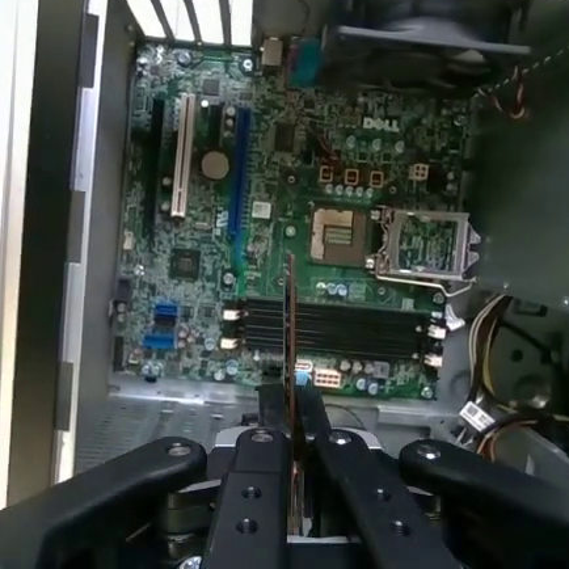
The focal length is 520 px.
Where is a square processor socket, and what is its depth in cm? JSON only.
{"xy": [340, 231], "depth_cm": 38.3}
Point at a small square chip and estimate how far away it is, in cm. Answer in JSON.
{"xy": [182, 260], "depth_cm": 38.4}
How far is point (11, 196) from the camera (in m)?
0.390
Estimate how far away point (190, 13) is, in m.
0.319
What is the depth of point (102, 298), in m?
0.349
